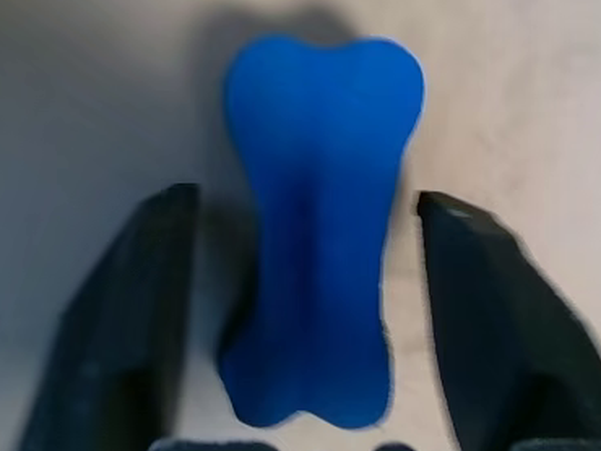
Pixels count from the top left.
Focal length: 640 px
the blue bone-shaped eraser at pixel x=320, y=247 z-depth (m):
0.110
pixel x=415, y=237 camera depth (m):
0.133
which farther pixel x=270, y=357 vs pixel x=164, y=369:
pixel x=270, y=357
